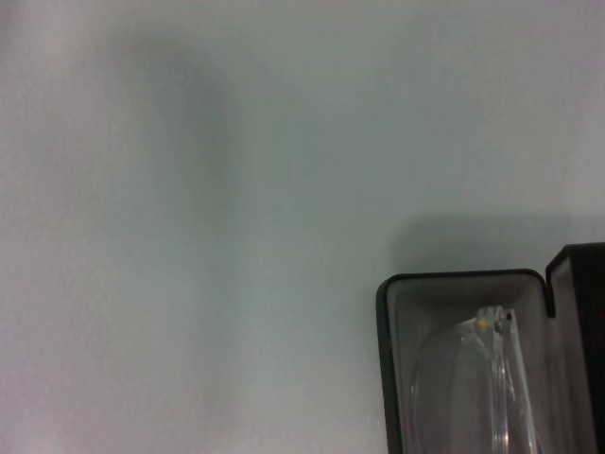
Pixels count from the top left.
- dist the point at [531, 329] to the point at [227, 93] (cm): 16
- distance camera to the point at [531, 329] (cm): 23
- the point at [528, 185] ↔ the point at [581, 234] distance (cm): 3
- the point at [298, 384] distance from viewpoint (cm): 23
- the point at [55, 26] → the point at [298, 384] length (cm): 18
- lens-to-point at [528, 185] distance (cm): 26
- depth of the point at [227, 93] (cm): 25
- the point at [581, 234] distance from viewpoint (cm): 26
